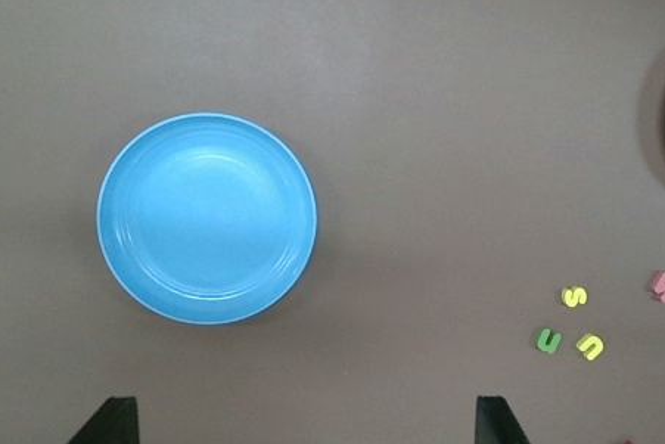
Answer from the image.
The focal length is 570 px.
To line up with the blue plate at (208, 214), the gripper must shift left.
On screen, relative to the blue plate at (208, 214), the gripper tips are lower.
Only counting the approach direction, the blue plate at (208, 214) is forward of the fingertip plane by 382 millimeters.
